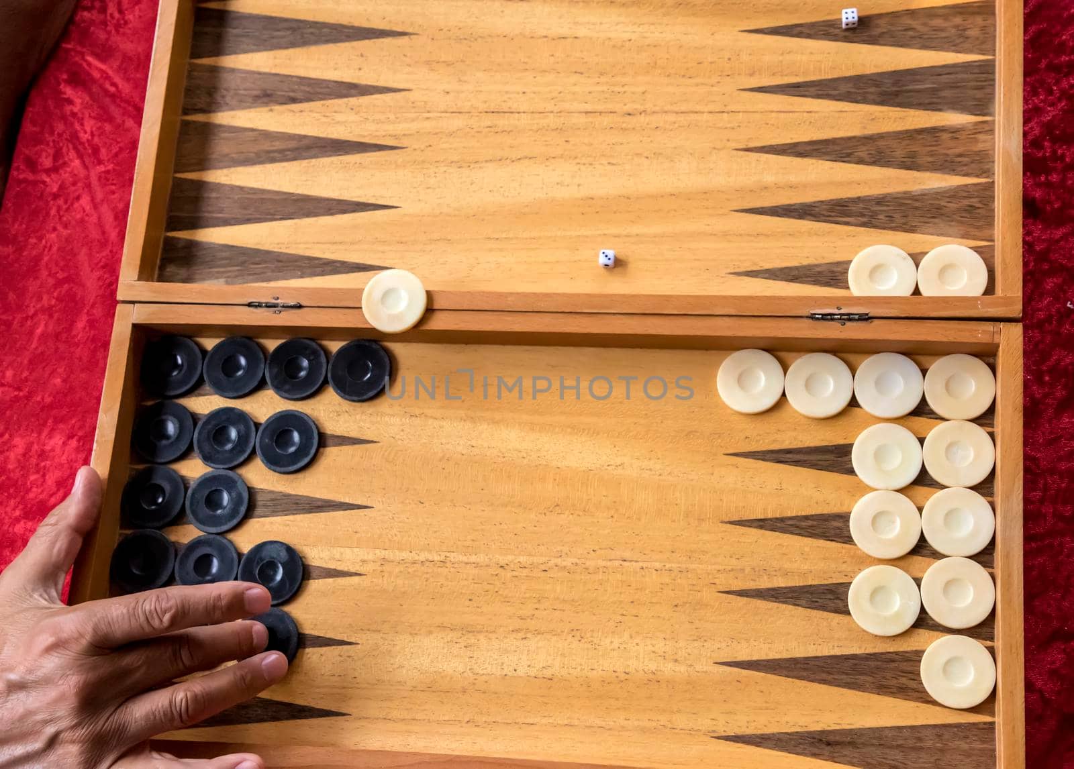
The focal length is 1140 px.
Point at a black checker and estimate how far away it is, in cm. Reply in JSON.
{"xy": [217, 502], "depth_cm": 53.9}
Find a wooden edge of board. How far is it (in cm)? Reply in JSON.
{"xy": [570, 300], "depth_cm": 52.8}
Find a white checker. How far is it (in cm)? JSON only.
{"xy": [885, 524], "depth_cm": 51.6}
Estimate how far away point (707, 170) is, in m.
0.556
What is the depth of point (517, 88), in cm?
57.1
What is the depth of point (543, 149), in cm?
56.4
